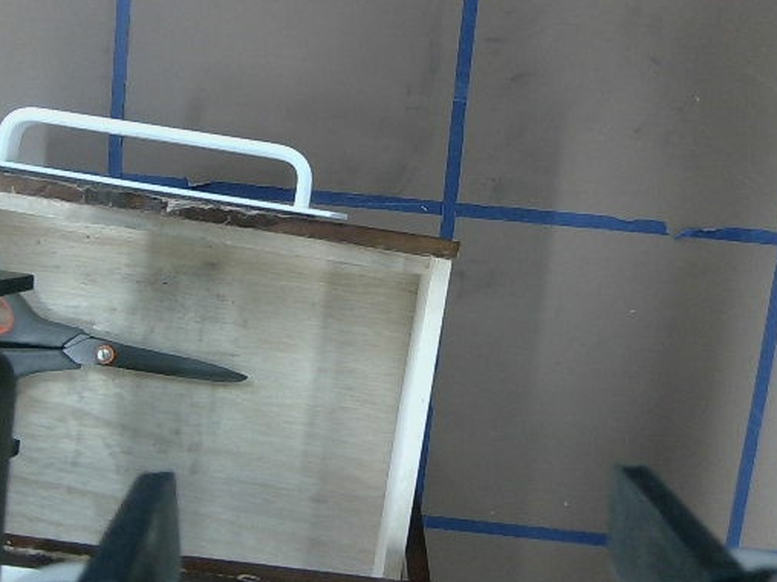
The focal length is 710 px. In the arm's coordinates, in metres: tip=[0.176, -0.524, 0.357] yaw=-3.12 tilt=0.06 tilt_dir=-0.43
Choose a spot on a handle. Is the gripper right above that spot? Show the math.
Handle: at (11, 132)
Going straight down, the gripper lands at: (382, 300)
Gap right in the image: about -0.190 m
Gap up in the image: about 0.095 m
Image right, in the arm's axes = (cos(yaw), sin(yaw)) = (cos(-3.12), sin(-3.12)) = (-1.000, -0.022)
Image up, in the arm's axes = (-sin(yaw), cos(yaw)) = (0.022, -1.000)
Move = gap right * image right + gap up * image up = -0.190 * (-1.000, -0.022) + 0.095 * (0.022, -1.000) = (0.192, -0.091) m
Goal = tip + move = (0.176, -0.524) + (0.192, -0.091) = (0.368, -0.615) m
Length of the move = sqrt(0.192^2 + (-0.091)^2) = 0.212 m
Lined up (within 0.02 m)? 0.212 >= 0.02, so no
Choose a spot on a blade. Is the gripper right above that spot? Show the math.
Blade: at (92, 352)
Going straight down, the gripper lands at: (382, 300)
Gap right in the image: about -0.161 m
Gap up in the image: about -0.026 m
Image right, in the arm's axes = (cos(yaw), sin(yaw)) = (cos(-3.12), sin(-3.12)) = (-1.000, -0.022)
Image up, in the arm's axes = (-sin(yaw), cos(yaw)) = (0.022, -1.000)
Move = gap right * image right + gap up * image up = -0.161 * (-1.000, -0.022) + (-0.026) * (0.022, -1.000) = (0.160, 0.030) m
Goal = tip + move = (0.176, -0.524) + (0.160, 0.030) = (0.336, -0.494) m
Length of the move = sqrt(0.160^2 + 0.030^2) = 0.163 m
Lined up (within 0.02 m)? 0.163 >= 0.02, so no
